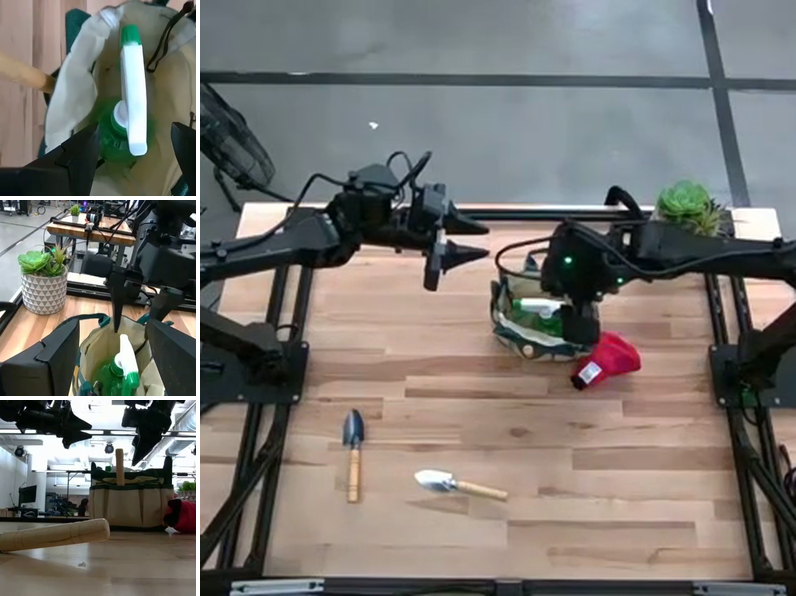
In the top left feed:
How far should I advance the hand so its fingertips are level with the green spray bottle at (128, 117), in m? Along the tool axis, the green spray bottle at (128, 117) sits beyond the tool tip by 0.017 m.
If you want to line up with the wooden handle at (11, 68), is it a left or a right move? Relative to the end effector, the wooden handle at (11, 68) falls on the left.
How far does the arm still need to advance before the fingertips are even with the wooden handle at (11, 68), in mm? Along the gripper's pointing direction, the wooden handle at (11, 68) lies ahead of the fingertips by 21 mm.
